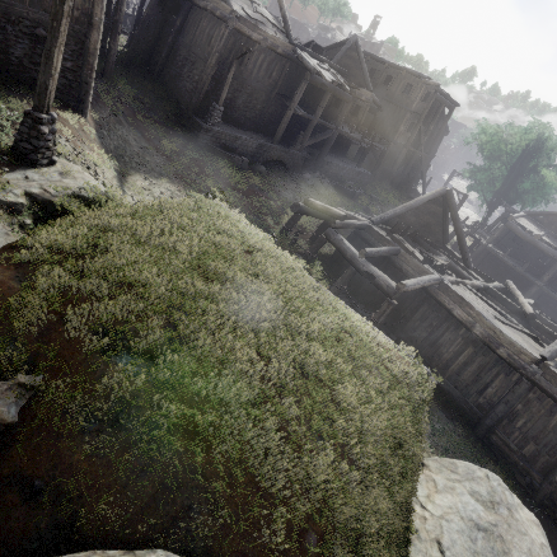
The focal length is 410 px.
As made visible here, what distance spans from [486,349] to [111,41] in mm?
21605

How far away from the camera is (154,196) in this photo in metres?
17.0

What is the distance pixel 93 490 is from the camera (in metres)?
5.58

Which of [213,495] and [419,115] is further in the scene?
[419,115]

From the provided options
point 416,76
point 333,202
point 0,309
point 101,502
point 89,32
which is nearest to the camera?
point 101,502

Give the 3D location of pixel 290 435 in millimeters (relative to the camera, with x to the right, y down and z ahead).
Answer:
(206, 2484, 6778)

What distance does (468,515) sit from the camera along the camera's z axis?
10.2m

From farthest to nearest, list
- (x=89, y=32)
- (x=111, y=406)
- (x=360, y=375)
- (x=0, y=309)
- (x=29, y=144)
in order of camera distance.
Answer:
1. (x=89, y=32)
2. (x=29, y=144)
3. (x=360, y=375)
4. (x=0, y=309)
5. (x=111, y=406)

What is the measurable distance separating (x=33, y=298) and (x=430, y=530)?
381 inches

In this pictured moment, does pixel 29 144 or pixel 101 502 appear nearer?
pixel 101 502

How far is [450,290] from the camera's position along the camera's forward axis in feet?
53.7

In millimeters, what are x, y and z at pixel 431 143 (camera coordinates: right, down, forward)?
(16930, -15087, 43198)

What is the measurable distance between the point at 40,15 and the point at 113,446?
574 inches

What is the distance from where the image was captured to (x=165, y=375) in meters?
6.46

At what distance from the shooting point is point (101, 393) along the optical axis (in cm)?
611

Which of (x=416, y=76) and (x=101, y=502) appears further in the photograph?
(x=416, y=76)

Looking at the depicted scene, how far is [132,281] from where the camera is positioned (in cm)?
754

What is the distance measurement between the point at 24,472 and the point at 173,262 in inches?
156

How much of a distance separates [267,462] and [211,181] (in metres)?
16.4

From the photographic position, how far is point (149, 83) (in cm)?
2519

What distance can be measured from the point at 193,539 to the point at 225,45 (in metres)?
23.5

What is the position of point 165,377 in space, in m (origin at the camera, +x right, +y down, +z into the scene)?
(-1.72, 1.48, 6.48)

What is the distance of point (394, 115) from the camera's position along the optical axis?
1377 inches
